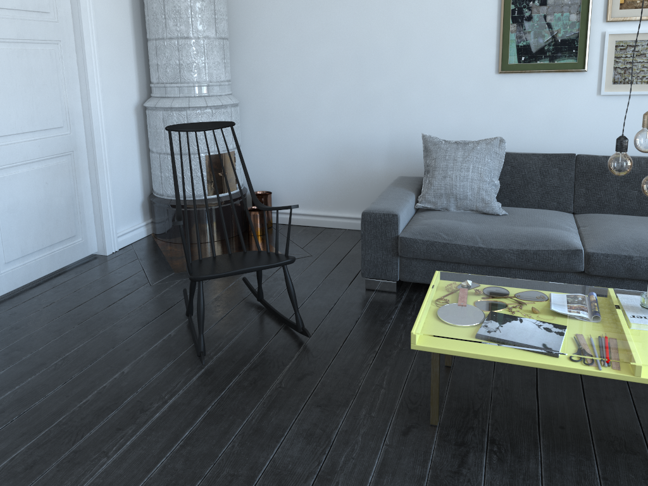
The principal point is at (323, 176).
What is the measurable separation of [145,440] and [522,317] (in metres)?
10.3

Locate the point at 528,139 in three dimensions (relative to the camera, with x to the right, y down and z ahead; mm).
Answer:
(1428, -259, 3899)

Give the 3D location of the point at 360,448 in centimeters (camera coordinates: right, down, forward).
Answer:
(13, 95, 194)

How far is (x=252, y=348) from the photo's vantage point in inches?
104

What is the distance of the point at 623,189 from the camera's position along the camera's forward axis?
3.36 m

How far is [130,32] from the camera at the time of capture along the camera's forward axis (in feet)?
13.6

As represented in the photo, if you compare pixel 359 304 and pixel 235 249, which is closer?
pixel 359 304

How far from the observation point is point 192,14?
3.94 meters

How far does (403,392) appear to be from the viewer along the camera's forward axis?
7.41 ft

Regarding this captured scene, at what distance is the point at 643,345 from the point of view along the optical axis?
10.1m

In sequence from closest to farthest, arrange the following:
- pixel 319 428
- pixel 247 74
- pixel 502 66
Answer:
pixel 319 428
pixel 502 66
pixel 247 74

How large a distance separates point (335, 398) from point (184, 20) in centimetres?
282

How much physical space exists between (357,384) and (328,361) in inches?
8.7

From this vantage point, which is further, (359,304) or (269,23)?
(269,23)

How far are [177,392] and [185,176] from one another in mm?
2064

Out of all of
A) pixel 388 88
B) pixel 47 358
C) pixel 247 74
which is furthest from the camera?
pixel 247 74

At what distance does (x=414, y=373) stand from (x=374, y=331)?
41 cm

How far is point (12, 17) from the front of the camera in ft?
10.6

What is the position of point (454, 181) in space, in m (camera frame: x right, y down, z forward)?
(0.80, 0.03, 3.42)

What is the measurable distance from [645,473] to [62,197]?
3.43 m

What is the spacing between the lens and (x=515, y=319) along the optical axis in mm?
11071

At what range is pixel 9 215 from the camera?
329 cm

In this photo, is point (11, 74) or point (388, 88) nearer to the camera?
point (11, 74)
